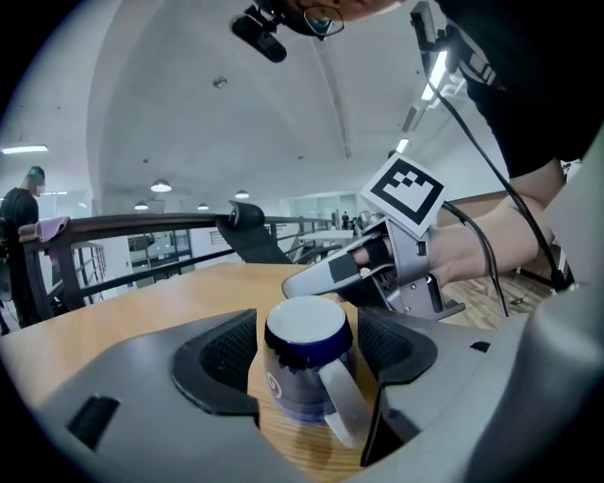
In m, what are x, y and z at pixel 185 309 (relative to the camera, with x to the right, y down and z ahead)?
(-0.268, 0.158, 0.245)

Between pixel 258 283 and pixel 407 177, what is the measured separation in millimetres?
427

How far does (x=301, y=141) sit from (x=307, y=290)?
4734mm

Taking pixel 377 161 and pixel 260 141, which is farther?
pixel 377 161

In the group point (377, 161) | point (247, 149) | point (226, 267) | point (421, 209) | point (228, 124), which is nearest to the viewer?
point (421, 209)

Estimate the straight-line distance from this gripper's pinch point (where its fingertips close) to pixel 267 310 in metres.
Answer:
0.194

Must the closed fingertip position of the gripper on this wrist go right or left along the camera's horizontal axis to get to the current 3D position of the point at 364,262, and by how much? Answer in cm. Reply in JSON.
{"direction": "right", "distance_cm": 5.0}

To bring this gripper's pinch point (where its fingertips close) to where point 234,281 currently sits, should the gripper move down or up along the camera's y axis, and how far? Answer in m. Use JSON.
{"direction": "down", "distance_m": 0.084}

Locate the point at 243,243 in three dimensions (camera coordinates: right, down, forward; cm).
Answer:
(-34.3, 2.2, 75.2)

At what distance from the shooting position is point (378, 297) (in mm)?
135

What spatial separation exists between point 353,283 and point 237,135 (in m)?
4.296

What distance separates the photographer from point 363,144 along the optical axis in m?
4.015

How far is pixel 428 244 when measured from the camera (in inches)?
4.39

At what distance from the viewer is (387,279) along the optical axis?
135 millimetres

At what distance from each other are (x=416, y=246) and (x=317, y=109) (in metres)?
3.812

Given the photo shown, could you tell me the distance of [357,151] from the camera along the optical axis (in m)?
4.477

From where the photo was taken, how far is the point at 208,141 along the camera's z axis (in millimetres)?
2803

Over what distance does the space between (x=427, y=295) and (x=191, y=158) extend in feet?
17.388

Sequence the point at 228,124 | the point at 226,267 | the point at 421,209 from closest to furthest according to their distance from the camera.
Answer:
the point at 421,209 < the point at 226,267 < the point at 228,124

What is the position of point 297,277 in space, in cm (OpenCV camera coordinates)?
(-0.7, 3.8, 13.9)

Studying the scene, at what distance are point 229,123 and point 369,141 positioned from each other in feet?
13.195

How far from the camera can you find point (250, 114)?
238.4 cm

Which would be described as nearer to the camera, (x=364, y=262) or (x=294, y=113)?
(x=364, y=262)

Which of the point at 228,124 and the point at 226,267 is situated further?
the point at 228,124

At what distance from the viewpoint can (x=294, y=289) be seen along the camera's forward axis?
13.8cm

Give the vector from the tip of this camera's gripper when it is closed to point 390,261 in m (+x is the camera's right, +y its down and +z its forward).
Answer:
(0.075, -0.032, 0.016)

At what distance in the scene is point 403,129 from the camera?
2.194 metres
